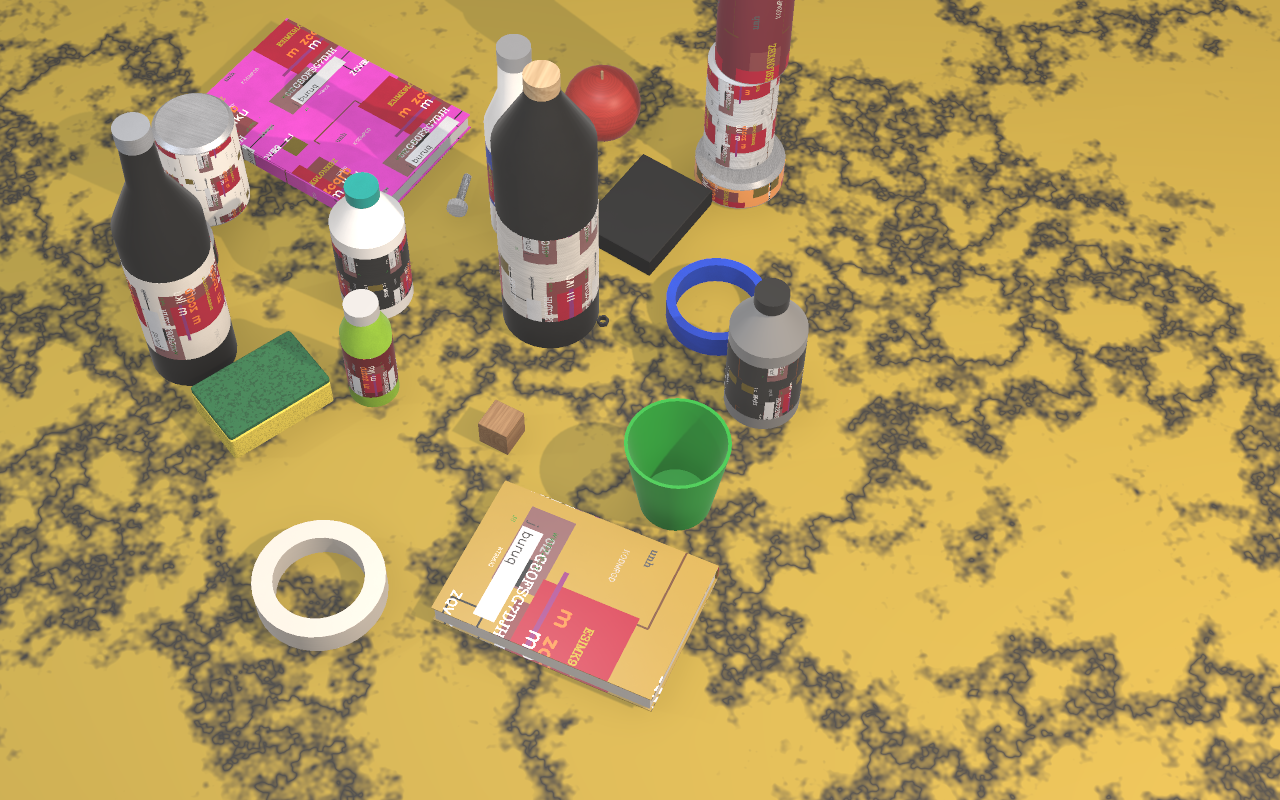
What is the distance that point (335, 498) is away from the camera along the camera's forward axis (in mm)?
1788

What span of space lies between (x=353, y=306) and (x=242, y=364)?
0.450ft

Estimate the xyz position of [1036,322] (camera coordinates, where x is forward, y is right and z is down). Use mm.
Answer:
(1901, 361, -71)

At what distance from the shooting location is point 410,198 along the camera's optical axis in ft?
6.479

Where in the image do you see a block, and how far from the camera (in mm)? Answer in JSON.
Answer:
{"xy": [501, 427], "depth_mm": 1796}

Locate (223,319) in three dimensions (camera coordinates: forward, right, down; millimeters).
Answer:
(1816, -362, -70)

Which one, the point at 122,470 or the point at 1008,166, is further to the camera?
the point at 1008,166

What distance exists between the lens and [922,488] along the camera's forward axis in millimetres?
1800

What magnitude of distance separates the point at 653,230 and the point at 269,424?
1.303ft

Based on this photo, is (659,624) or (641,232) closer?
(659,624)

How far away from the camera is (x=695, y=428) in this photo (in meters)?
1.760

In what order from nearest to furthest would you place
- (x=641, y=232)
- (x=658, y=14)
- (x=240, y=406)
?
(x=240, y=406) → (x=641, y=232) → (x=658, y=14)

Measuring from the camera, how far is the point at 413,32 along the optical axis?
6.875 ft

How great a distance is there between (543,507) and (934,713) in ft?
1.201

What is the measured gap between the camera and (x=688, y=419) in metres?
1.755

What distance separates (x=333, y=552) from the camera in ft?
5.767

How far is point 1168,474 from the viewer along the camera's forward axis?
5.942 feet

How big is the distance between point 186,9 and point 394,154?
0.306 meters
